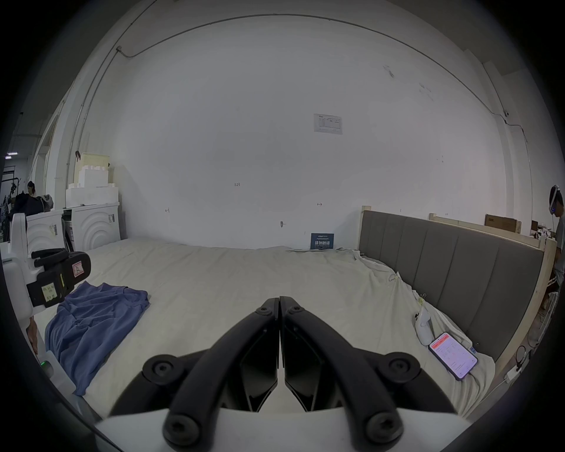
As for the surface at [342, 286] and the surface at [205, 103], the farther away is the surface at [205, 103].
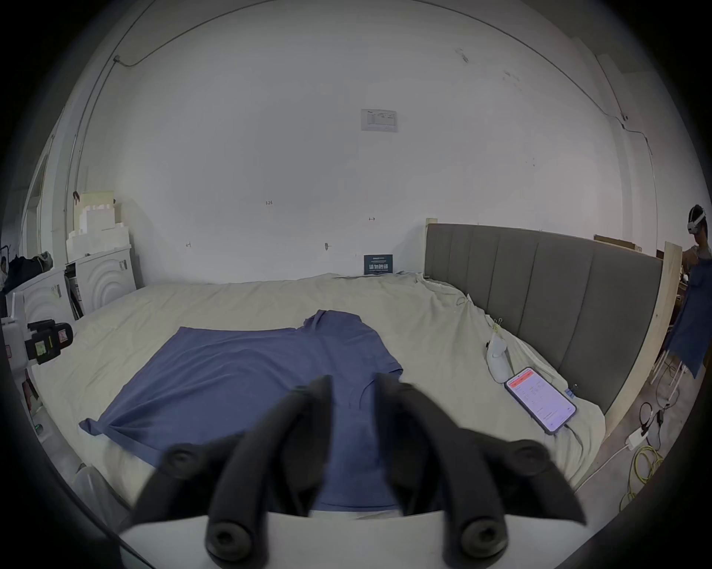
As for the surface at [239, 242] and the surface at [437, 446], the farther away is the surface at [239, 242].
